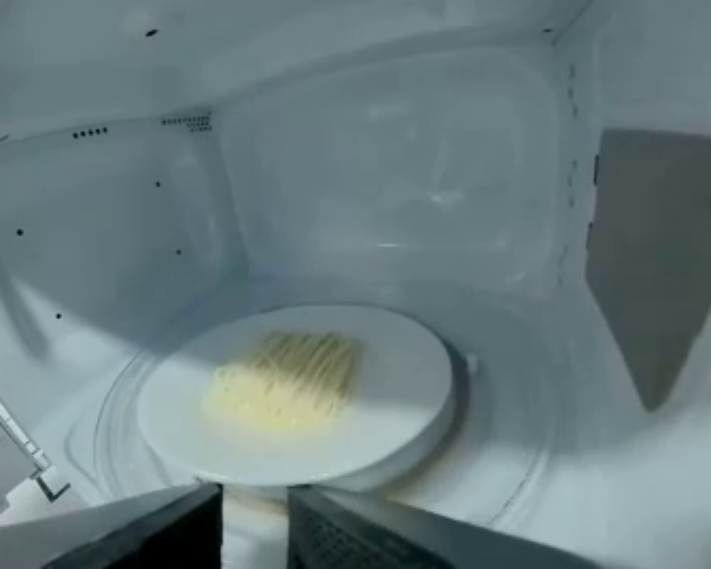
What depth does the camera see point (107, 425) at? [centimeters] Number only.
12.6
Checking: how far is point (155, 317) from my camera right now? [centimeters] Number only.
21.4
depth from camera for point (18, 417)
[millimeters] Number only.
108
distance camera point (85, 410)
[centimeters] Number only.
13.6
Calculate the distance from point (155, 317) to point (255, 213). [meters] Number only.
0.142
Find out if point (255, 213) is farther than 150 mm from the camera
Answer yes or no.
yes
